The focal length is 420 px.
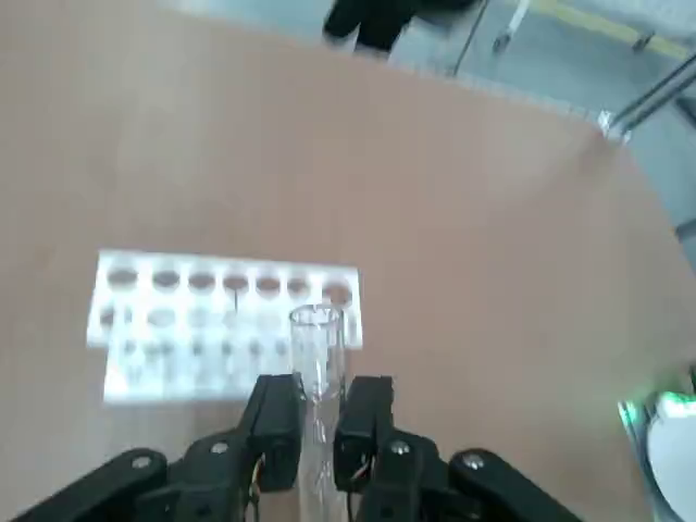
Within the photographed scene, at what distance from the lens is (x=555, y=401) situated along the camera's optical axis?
53.5 cm

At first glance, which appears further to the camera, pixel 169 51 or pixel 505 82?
pixel 505 82

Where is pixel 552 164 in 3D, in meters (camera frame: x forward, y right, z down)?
(0.749, 0.361, -0.181)

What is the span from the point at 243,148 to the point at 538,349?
47.3 centimetres

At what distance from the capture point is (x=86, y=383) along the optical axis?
37.7 cm

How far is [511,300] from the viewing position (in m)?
0.583

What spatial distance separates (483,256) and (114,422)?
1.592 feet

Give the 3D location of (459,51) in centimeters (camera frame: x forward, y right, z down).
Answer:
(217.4, 56.2, -111.4)

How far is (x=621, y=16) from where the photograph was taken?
2.982 m

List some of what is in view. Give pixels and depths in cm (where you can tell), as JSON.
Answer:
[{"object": "test tube", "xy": [318, 352]}, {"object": "white plastic test-tube rack", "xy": [227, 326], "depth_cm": 34.4}]

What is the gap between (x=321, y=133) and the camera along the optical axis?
1.961 feet

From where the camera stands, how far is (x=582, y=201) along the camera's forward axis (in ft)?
2.396

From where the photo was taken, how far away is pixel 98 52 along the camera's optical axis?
0.532 meters

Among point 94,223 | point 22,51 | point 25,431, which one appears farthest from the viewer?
point 22,51

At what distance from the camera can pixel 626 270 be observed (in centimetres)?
69.3

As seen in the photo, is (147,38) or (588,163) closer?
(147,38)

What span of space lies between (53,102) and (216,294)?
1.122ft

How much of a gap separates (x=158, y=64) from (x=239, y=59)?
0.113 metres
